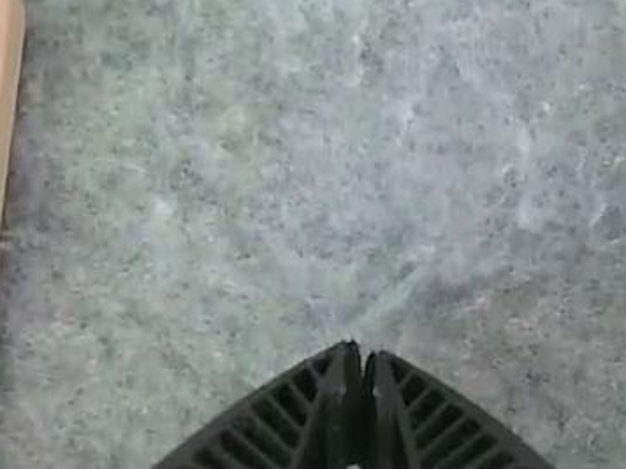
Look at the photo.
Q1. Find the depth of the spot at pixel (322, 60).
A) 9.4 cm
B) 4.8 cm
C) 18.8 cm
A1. C) 18.8 cm

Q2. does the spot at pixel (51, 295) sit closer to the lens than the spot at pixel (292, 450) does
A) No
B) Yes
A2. A) No

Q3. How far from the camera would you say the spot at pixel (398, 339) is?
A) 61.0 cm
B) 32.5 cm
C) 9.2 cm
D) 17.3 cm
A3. D) 17.3 cm

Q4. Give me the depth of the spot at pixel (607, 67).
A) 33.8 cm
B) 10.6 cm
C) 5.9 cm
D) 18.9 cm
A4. D) 18.9 cm

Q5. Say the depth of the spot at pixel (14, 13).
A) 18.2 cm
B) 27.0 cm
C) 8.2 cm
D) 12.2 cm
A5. A) 18.2 cm

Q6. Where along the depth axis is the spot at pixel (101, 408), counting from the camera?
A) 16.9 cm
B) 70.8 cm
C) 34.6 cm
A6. A) 16.9 cm

